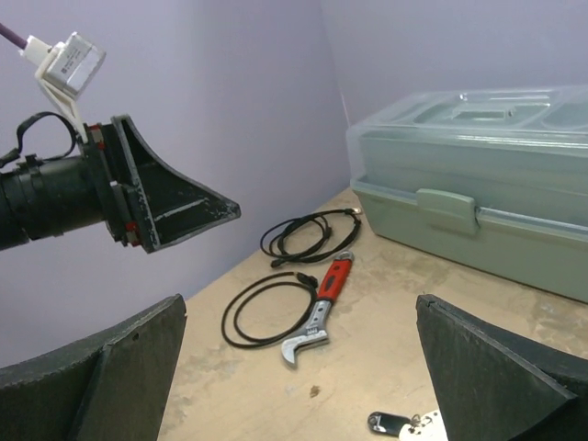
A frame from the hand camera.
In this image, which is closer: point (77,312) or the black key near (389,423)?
the black key near (389,423)
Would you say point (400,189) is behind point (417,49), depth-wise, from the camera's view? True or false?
false
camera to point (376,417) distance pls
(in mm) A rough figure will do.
433 mm
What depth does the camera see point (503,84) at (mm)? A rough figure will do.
664 mm
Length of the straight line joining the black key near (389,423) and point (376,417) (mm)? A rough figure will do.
15 mm
